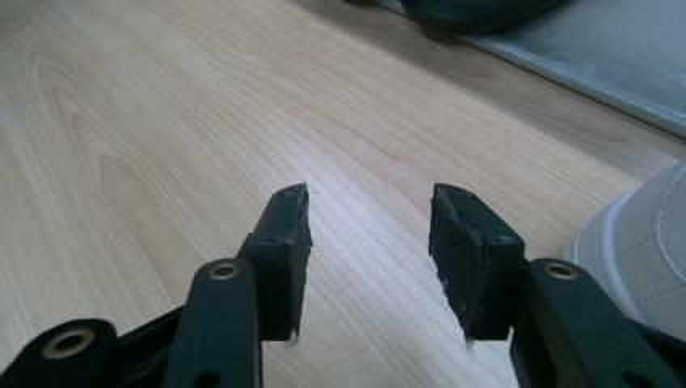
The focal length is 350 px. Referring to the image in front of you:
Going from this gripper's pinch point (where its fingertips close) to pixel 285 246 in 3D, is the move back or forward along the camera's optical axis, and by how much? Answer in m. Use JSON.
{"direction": "back", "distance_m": 0.040}

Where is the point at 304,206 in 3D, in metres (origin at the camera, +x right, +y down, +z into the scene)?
(-0.010, 0.003, 0.095)

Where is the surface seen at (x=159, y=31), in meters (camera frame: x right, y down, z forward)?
(-0.163, -0.145, 0.311)

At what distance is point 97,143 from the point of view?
0.244 meters

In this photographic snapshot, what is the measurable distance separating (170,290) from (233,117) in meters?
0.120

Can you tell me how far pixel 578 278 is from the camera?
66 mm

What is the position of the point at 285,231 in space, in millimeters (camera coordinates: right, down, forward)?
(-12, 8, 77)

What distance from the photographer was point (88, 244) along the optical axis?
199 mm

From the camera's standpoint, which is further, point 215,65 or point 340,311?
point 215,65

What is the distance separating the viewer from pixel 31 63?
0.308m

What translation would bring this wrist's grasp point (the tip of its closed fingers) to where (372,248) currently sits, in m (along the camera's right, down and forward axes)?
(0.007, 0.021, 0.066)

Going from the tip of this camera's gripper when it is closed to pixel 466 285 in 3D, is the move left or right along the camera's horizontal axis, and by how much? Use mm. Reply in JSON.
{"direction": "right", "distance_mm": 20}

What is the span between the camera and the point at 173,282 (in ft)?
0.594

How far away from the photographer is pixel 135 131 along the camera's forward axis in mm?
245

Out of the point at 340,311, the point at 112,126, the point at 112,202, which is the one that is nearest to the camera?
the point at 340,311

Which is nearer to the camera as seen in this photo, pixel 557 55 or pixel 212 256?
pixel 212 256

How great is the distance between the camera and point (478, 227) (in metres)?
0.077

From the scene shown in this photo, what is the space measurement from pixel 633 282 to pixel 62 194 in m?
0.293

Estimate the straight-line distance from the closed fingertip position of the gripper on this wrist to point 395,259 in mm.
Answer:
69

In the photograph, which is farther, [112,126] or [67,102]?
[67,102]

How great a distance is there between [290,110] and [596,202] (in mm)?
185

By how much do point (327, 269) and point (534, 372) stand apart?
118 millimetres

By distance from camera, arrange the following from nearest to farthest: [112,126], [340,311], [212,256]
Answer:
[340,311] → [212,256] → [112,126]

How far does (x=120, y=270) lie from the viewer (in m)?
0.188

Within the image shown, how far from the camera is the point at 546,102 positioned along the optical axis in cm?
21.6

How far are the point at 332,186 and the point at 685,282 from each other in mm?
147

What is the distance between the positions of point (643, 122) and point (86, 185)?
339 mm
